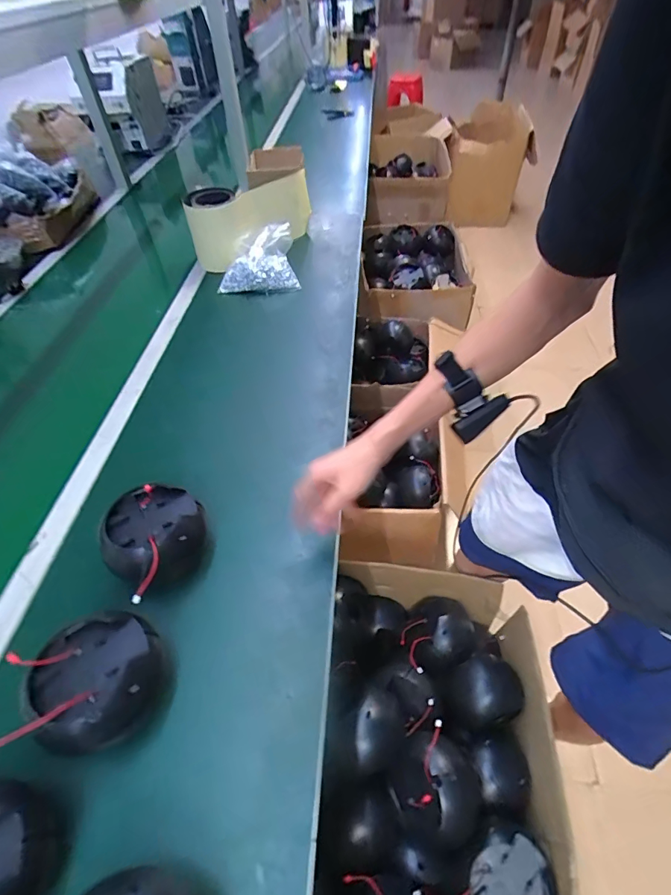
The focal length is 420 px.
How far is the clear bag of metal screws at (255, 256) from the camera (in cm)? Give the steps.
Edges: (218, 288), (300, 288)
Actual size ≈ 20.7 cm
Size in pixels = 300 − 218 = 82 px
Distance from the camera = focal length × actual size ÷ size in pixels = 420 × 20.7 ÷ 82 = 106.0 cm
